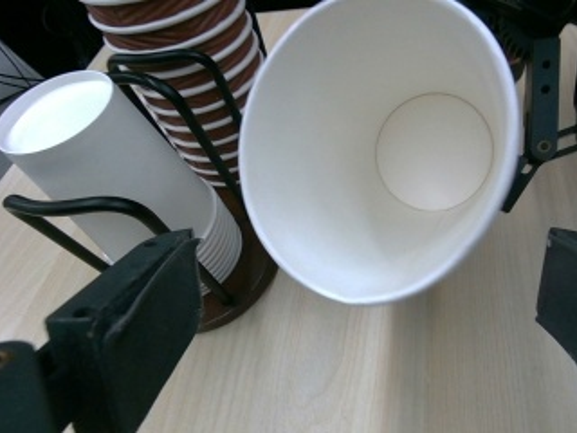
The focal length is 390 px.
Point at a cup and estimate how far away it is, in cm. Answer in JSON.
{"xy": [379, 130], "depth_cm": 17.3}
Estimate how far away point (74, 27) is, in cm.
116.2
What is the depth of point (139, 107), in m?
0.256
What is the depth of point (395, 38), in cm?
12.2
